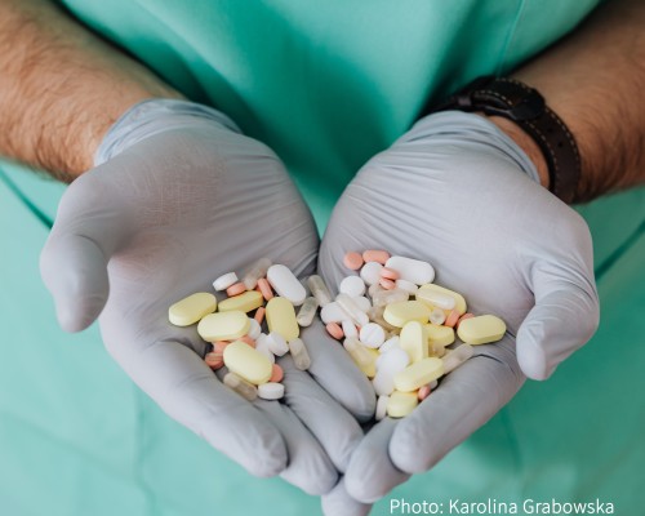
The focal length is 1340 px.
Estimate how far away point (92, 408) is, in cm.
60.2
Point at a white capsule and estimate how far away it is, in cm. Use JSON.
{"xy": [412, 270], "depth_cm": 55.9}
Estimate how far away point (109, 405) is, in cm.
59.6
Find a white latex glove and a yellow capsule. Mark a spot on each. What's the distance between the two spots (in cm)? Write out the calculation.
White latex glove: pixel (479, 259), depth: about 53.8 cm
Yellow capsule: pixel (191, 308), depth: about 53.0 cm
Gap in the image plane: about 11.6 cm
Depth gap = 53.8 - 53.0 = 0.8 cm
Total distance = sqrt(gap in the image plane^2 + depth gap^2) = sqrt(11.6^2 + 0.8^2) = 11.6 cm
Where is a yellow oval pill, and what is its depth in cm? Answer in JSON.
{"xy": [223, 327], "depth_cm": 53.2}
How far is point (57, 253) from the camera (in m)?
0.48
